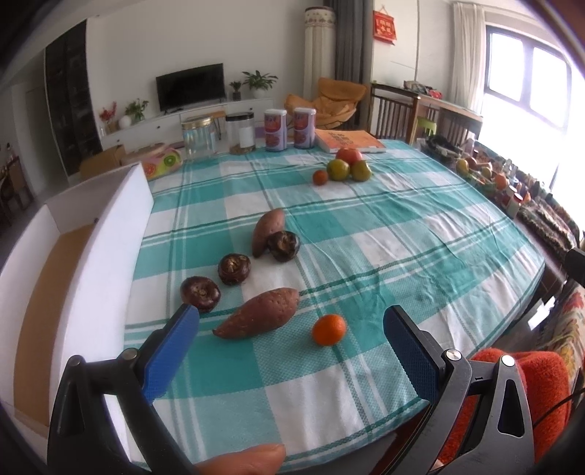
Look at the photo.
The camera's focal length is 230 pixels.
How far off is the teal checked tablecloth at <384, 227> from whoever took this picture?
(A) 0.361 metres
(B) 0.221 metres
A
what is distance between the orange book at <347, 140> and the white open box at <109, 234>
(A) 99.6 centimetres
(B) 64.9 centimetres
B
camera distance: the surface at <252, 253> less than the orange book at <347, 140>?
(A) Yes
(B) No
A
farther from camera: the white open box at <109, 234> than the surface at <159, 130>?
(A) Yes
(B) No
B
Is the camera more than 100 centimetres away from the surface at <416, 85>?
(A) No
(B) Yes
B
